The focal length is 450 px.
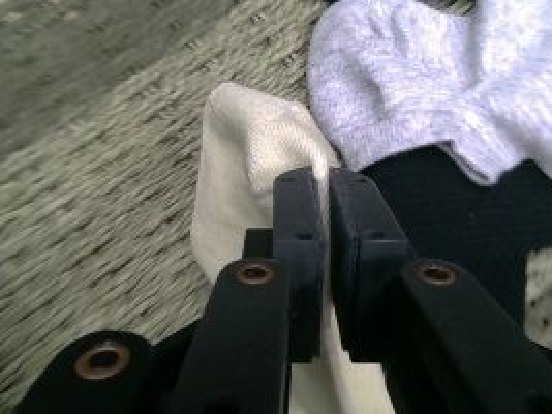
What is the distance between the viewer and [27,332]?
0.168 metres

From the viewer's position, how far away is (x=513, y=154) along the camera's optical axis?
166 millimetres

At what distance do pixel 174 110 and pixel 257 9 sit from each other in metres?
0.053

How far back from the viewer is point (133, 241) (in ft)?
0.567

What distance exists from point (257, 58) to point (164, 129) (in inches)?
1.83

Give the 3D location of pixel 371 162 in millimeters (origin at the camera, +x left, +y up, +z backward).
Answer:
(-35, 16, -164)

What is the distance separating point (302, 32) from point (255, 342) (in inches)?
5.95

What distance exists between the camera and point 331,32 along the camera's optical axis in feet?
0.549

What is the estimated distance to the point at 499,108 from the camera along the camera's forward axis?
0.159 m

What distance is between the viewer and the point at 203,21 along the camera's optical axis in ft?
0.590

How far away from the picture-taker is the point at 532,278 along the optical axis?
0.181 m

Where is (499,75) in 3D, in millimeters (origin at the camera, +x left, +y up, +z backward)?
(-84, 50, -166)

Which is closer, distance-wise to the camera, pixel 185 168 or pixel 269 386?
pixel 269 386

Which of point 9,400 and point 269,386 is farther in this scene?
point 9,400

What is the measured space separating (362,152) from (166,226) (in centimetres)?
8.0

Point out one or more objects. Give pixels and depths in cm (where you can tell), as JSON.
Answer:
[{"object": "grey sock", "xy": [513, 83], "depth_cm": 16.3}, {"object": "black cloth", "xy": [451, 216], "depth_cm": 16.5}, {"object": "cream sock", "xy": [238, 166]}]

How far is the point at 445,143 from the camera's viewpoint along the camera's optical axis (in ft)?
0.527
